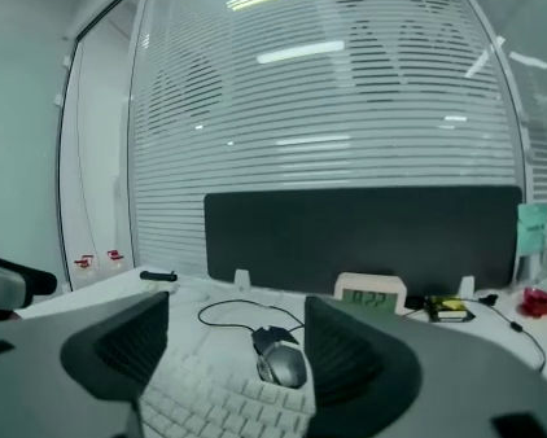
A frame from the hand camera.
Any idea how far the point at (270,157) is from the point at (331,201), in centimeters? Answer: about 19.4 cm
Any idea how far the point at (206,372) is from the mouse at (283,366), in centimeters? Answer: about 10.8 cm
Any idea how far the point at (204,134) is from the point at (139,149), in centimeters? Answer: about 30.0 cm
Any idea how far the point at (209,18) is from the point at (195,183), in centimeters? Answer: about 62.4 cm
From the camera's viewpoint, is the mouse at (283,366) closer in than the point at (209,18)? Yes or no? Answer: yes
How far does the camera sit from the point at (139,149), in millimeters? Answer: about 591 mm
